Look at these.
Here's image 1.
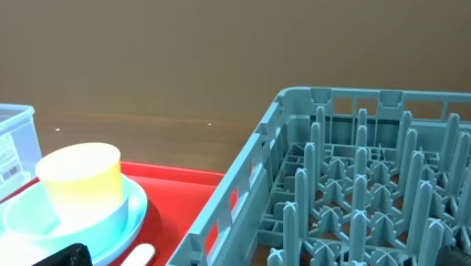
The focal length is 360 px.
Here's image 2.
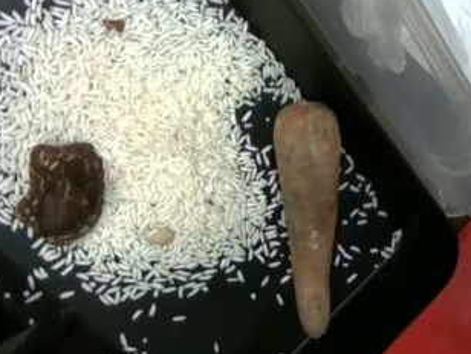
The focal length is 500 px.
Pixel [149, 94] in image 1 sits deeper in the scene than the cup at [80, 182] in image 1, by 36.7 cm.
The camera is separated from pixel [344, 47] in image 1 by 57.0 cm.
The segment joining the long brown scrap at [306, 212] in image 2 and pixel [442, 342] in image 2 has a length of 14.0 cm.
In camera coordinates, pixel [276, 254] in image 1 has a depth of 23.5 cm.
